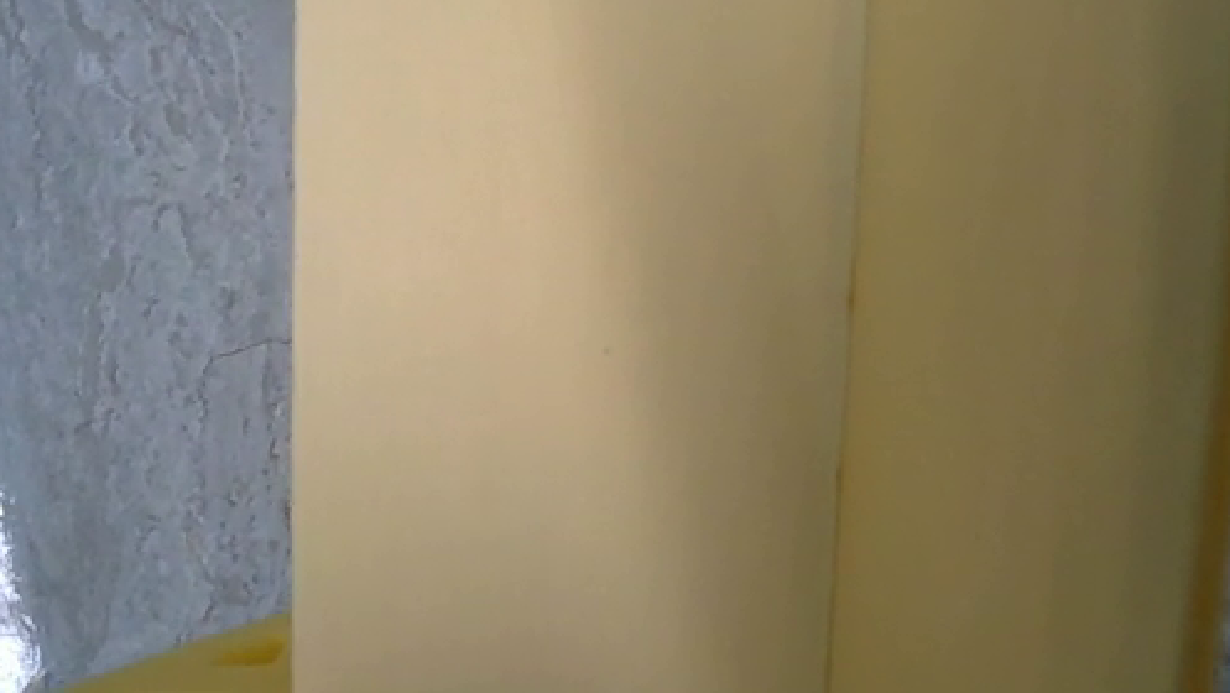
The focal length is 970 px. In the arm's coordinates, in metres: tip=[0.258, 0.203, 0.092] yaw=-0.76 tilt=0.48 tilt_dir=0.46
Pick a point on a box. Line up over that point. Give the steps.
Box: pixel (738, 253)
Going straight down, the gripper lands at: (553, 644)
Offset right in the picture ~ 0.004 m
Offset up in the picture ~ 0.037 m
Picture right, in the arm's axes = (cos(yaw), sin(yaw)) = (cos(-0.76), sin(-0.76)) = (0.725, -0.689)
Picture up, in the arm's axes = (-sin(yaw), cos(yaw)) = (0.689, 0.725)
Move = offset right * picture right + offset up * picture up = 0.004 * (0.725, -0.689) + 0.037 * (0.689, 0.725) = (0.028, 0.024) m
Target = tip + move = (0.258, 0.203) + (0.028, 0.024) = (0.286, 0.227) m
Length of the move = sqrt(0.028**2 + 0.024**2) = 0.037 m
Lined up before the move (within 0.02 m)? 0.037 >= 0.02, so no
